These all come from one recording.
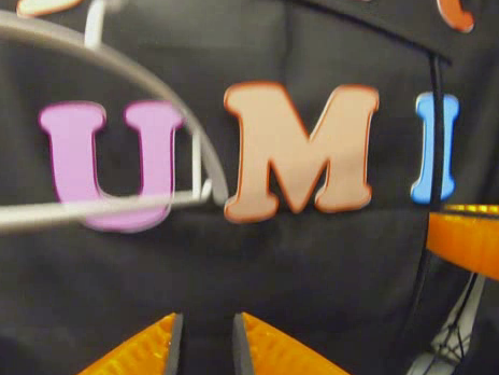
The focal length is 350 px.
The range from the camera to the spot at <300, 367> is 5 inches.
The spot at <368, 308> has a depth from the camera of 29 inches.
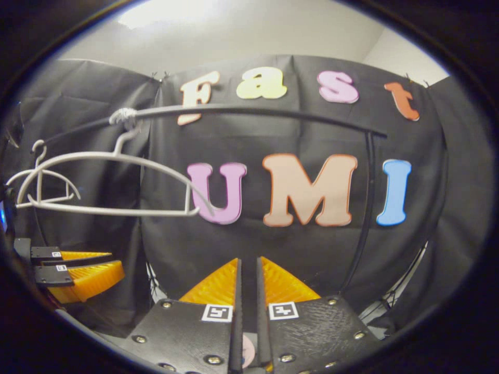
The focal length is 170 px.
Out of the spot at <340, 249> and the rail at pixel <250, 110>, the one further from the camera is the spot at <340, 249>.
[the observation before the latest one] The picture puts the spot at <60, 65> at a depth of 25 inches.
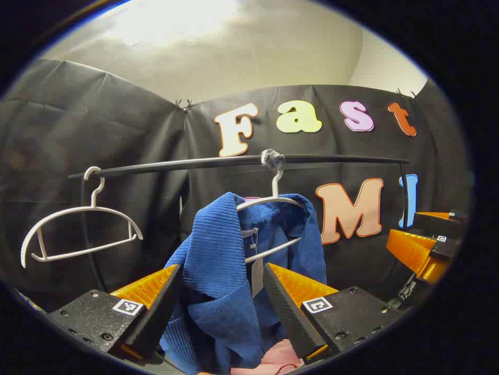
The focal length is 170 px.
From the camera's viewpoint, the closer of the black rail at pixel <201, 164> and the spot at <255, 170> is the black rail at pixel <201, 164>.
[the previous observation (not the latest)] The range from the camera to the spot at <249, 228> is 25 inches.
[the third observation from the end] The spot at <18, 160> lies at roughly 25 inches from the camera.
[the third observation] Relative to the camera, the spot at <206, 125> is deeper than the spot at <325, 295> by 39 inches.
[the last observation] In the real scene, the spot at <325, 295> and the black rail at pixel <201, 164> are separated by 10 inches, point to point.
